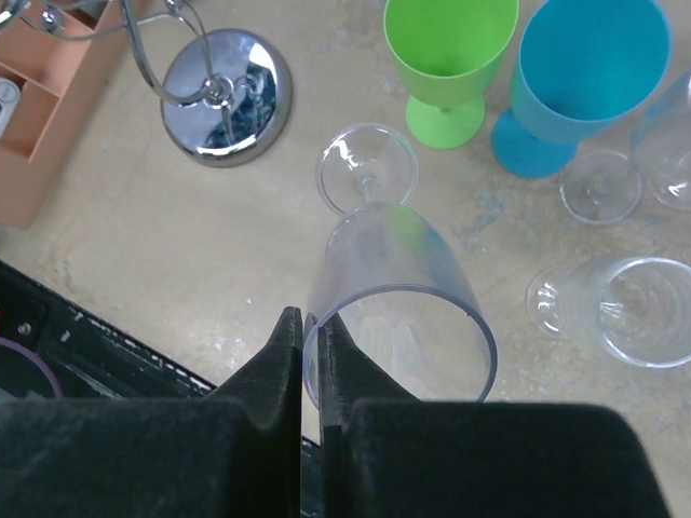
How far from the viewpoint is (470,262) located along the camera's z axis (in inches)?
17.65

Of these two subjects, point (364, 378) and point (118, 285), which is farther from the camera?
point (118, 285)

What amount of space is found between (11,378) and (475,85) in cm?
58.3

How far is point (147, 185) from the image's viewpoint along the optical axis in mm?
518

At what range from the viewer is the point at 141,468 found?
30mm

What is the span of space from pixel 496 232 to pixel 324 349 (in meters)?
0.37

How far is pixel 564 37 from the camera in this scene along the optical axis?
320 mm

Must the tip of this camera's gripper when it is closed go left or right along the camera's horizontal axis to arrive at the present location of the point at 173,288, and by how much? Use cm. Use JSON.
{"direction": "left", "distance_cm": 17.9}

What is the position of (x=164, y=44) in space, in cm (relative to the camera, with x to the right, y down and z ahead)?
(-20.8, -24.5, 52.6)

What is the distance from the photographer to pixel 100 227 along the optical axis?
526 millimetres

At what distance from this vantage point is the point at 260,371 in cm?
9.0

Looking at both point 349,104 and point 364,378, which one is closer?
point 364,378

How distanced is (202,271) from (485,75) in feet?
1.10

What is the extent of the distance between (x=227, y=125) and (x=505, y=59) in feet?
0.92

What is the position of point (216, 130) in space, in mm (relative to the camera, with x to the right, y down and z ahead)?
(-136, -135, 485)

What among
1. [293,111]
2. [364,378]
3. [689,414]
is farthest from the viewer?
[293,111]

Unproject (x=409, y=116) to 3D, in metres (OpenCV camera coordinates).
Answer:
(0.062, -0.140, 0.465)

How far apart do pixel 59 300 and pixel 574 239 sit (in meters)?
0.55

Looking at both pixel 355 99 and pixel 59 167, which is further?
pixel 59 167

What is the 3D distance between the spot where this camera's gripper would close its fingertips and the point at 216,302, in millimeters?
368

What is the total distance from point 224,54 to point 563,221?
37.6cm

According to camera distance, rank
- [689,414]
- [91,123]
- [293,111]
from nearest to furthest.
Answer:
[689,414] → [293,111] → [91,123]

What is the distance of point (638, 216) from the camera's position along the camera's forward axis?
0.42m

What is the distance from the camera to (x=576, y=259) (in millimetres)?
432

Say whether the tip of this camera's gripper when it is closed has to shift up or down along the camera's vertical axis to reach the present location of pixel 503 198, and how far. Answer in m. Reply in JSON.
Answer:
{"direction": "up", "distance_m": 0.074}

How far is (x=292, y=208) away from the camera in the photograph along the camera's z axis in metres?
0.48

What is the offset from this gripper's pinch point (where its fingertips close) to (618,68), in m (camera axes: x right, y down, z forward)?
(0.190, -0.143, 0.171)
